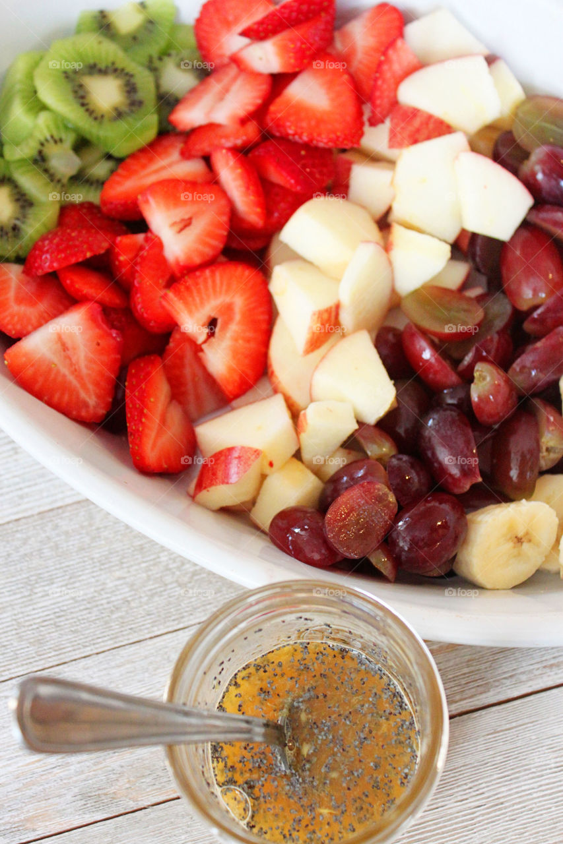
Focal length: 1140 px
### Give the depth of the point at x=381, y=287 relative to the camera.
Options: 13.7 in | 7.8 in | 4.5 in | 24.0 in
13.7 in

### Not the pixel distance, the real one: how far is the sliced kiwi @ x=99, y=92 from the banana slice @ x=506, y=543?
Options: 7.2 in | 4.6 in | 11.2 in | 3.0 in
7.2 in

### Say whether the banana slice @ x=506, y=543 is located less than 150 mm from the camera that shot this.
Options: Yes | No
No

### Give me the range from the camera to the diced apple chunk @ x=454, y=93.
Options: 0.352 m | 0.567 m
0.352 m

